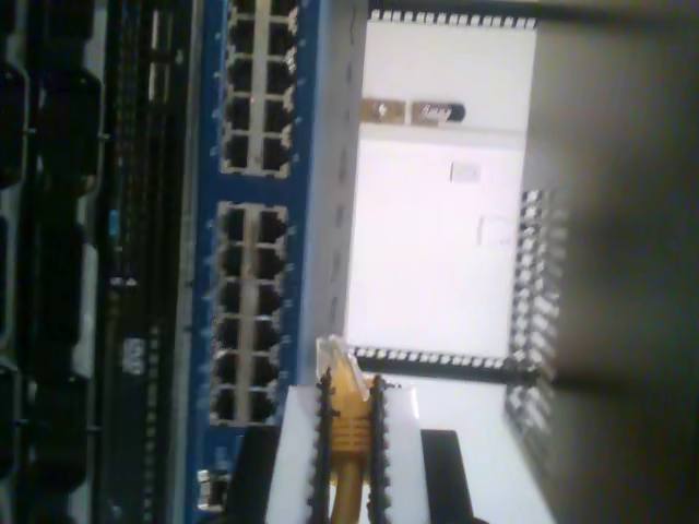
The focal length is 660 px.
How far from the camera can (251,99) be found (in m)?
0.249

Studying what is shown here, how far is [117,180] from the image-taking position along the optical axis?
0.243 metres

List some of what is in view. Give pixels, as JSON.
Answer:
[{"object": "cable", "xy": [351, 437]}]

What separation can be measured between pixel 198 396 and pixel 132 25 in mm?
139

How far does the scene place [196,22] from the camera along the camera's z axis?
24.1 cm

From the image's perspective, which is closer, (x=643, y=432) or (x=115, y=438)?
(x=115, y=438)

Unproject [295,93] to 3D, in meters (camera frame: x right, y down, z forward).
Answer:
(-0.023, -0.062, 0.249)

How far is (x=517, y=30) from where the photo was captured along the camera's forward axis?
0.940 metres

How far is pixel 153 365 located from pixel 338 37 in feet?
0.544

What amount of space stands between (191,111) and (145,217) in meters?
0.042

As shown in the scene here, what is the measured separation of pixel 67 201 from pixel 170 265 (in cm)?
4.3

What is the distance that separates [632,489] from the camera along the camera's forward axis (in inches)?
12.49

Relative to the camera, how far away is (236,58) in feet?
0.814

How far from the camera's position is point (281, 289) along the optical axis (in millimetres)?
256

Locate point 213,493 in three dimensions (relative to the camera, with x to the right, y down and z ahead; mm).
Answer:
(-56, 92, 263)

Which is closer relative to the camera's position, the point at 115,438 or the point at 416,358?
the point at 115,438

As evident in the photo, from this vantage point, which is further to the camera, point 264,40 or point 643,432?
point 643,432

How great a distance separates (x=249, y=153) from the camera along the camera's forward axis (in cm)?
25.1
